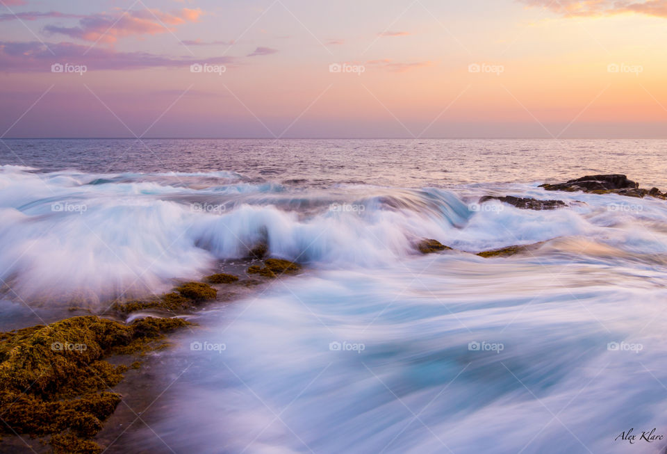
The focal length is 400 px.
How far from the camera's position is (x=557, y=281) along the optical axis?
25.8ft

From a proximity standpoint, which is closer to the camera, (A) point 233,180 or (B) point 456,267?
(B) point 456,267

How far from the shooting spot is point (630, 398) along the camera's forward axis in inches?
168

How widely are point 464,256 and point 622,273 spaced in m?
3.27

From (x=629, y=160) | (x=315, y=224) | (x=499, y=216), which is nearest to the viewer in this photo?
(x=315, y=224)

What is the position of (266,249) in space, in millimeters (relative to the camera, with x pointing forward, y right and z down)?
(9906, -1668, 570)

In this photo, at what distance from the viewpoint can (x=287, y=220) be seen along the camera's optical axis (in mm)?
11555

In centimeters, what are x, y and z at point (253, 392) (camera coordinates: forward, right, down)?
(467, -94, 194)

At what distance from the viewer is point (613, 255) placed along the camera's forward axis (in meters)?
9.73

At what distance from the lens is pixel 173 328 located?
5.77 meters

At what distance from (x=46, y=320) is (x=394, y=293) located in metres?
5.66

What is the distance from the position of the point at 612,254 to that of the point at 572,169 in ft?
107

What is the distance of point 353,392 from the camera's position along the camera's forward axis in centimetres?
477

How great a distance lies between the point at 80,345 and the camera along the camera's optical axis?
4.69m

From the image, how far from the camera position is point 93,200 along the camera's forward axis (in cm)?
1371

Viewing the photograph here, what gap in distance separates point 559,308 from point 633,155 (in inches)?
2737

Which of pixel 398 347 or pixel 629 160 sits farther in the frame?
pixel 629 160

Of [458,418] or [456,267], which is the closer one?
[458,418]

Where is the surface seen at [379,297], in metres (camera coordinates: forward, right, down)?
(7.50, 0.87, 1.33)

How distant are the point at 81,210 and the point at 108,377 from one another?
8.18m

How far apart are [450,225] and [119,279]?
33.6ft

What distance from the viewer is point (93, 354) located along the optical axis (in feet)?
15.6

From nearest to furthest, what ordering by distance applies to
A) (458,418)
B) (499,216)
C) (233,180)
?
(458,418) → (499,216) → (233,180)
